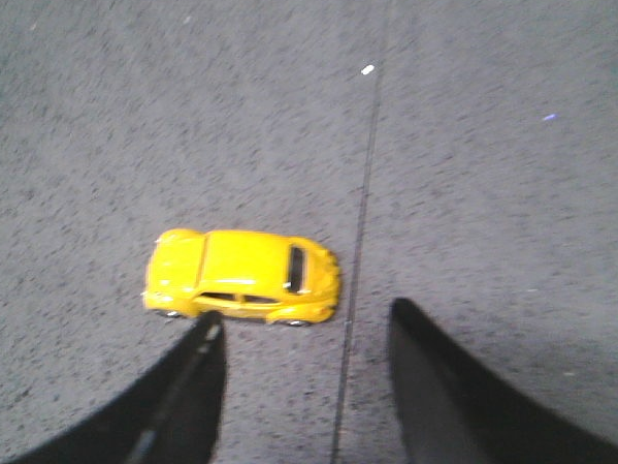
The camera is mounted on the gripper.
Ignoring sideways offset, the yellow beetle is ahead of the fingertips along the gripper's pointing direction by 12.9 cm.
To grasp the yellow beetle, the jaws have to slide left.
